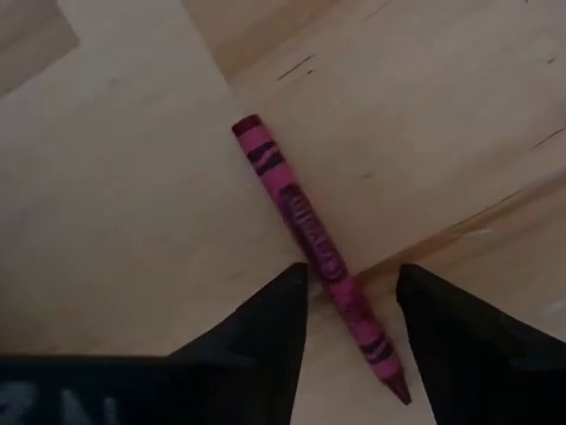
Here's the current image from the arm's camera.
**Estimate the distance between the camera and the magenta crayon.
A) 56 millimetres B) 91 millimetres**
B

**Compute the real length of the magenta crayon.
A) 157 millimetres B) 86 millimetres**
B

